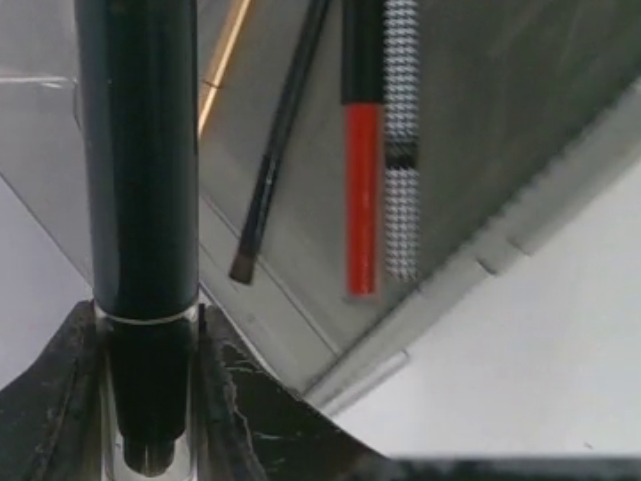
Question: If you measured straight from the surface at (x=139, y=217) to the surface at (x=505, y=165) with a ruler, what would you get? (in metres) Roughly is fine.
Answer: 0.16 m

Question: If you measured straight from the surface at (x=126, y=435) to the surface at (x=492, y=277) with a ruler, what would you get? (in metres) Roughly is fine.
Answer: 0.27 m

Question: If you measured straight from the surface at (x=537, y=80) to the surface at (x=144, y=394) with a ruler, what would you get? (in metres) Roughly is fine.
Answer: 0.16 m

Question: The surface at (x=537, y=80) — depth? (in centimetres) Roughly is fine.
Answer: 23 cm

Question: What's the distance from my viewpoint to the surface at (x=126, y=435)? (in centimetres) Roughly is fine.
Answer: 12 cm

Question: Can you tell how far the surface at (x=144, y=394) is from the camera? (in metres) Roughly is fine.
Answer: 0.12 m

